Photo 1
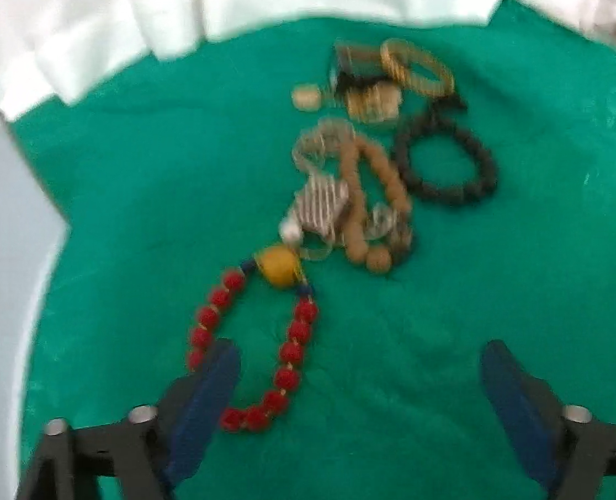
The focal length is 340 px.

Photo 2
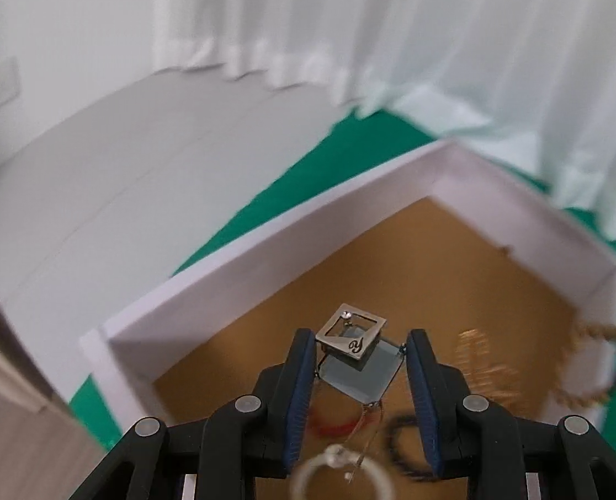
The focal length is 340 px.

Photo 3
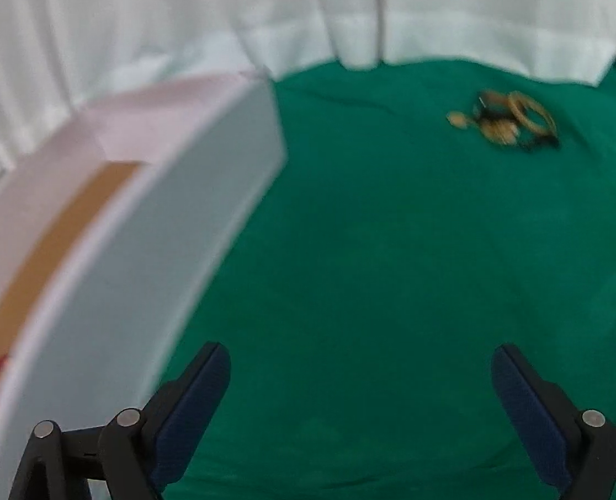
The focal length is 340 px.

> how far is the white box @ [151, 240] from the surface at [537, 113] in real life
40.4 centimeters
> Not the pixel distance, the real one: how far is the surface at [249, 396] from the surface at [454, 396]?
11.7 centimeters
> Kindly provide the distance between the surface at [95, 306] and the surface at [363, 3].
50.2 centimeters
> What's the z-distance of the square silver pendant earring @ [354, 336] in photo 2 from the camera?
11.8 centimeters
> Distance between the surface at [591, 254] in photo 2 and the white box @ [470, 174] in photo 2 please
18.6 centimeters
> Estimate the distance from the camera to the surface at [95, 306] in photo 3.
14.4 centimeters
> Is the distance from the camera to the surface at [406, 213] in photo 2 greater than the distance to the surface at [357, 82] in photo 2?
No
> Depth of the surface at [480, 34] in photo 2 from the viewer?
44.4 centimeters
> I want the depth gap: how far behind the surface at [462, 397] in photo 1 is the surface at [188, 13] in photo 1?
17.1 centimeters
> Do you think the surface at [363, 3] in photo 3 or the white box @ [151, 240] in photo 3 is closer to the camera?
The white box @ [151, 240] in photo 3
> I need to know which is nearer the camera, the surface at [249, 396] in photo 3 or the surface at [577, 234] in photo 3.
The surface at [249, 396] in photo 3
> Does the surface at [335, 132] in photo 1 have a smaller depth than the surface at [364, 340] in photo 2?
No
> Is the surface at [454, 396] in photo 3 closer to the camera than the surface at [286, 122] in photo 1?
Yes
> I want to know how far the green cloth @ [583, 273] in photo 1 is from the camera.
14.5 centimeters
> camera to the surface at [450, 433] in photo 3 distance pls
14.9 centimeters
